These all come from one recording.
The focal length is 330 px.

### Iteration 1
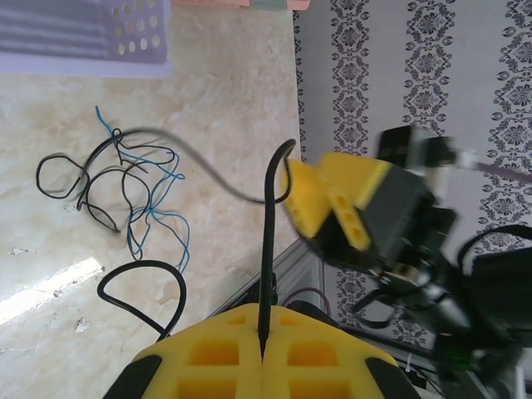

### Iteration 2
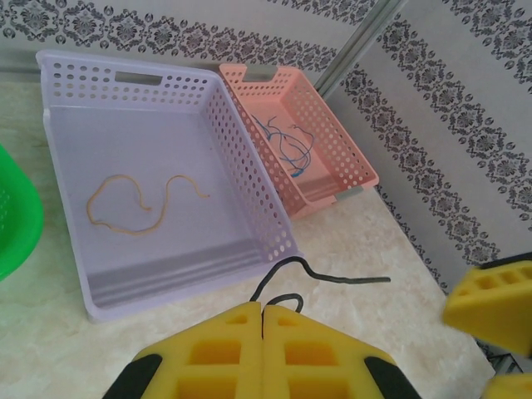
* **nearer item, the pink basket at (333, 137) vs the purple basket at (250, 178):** the purple basket
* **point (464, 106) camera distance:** 0.636 m
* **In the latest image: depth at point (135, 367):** 0.061 m
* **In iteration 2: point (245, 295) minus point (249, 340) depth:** 0.371 m
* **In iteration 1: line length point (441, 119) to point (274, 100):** 0.290 m
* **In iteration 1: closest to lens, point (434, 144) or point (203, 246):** point (434, 144)
